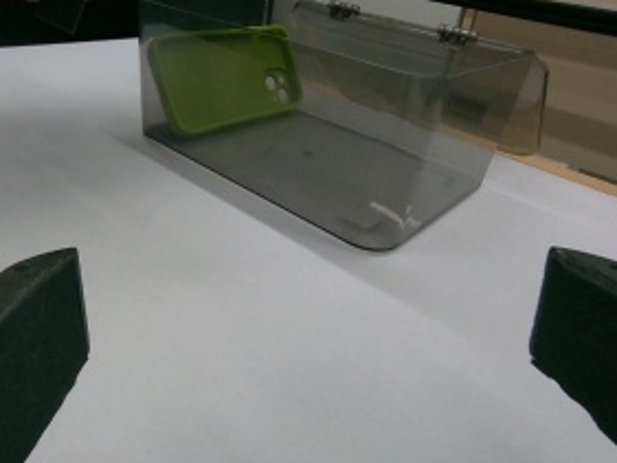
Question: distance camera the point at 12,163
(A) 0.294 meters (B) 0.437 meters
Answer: A

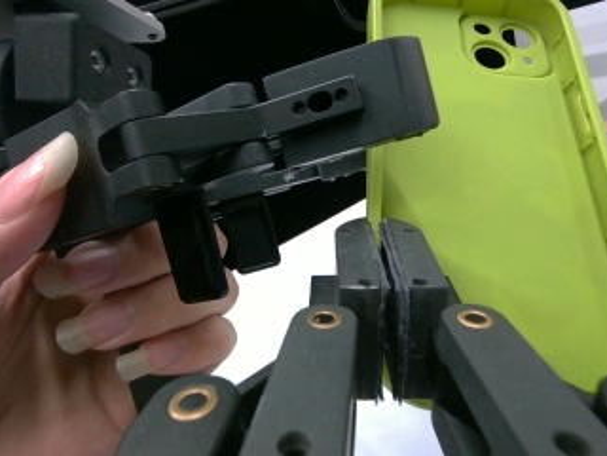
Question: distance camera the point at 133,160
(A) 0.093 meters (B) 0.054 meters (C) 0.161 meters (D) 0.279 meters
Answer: A

